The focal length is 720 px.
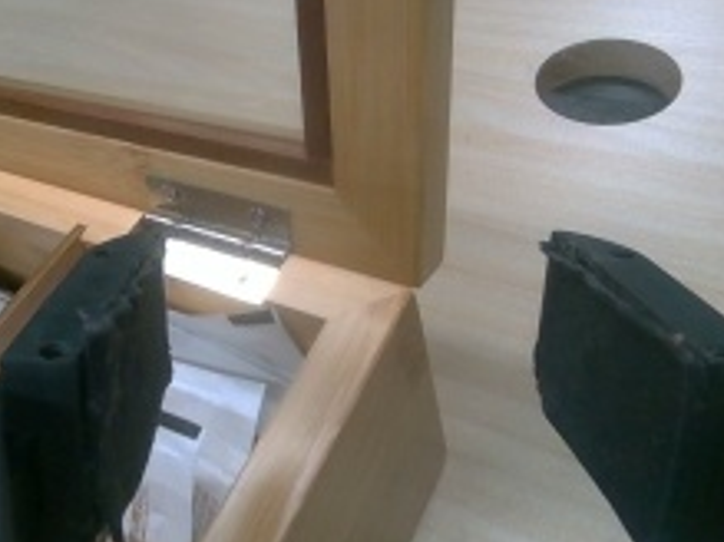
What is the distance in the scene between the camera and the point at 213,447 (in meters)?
0.140

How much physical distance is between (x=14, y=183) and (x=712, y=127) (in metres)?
0.220

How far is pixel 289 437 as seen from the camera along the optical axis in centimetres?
12.2

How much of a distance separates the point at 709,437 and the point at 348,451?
0.066 metres

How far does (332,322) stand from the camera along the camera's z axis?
0.134 metres

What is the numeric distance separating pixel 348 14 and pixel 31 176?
105 millimetres

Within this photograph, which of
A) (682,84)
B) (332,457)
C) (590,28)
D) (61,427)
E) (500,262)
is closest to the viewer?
(61,427)

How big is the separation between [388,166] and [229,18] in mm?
261

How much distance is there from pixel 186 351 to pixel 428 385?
0.177ft

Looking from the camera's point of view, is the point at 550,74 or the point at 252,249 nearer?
the point at 252,249

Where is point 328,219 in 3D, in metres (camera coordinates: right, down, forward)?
(-0.007, -0.010, 0.139)

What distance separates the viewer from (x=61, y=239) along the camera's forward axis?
0.527ft

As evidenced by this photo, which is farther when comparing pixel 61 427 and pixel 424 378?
pixel 424 378

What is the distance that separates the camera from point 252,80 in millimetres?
320

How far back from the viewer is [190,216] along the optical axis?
0.158 metres

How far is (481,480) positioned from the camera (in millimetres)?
189

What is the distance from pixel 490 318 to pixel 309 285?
0.092m

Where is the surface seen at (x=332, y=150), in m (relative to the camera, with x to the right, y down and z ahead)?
(-0.006, -0.022, 0.131)

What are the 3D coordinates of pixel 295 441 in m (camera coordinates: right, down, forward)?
(-0.011, 0.028, 0.121)

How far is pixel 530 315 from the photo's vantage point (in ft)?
0.710

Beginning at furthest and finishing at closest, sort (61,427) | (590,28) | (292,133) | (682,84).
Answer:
1. (590,28)
2. (682,84)
3. (292,133)
4. (61,427)

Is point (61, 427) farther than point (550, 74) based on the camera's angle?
No

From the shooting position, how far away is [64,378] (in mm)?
66
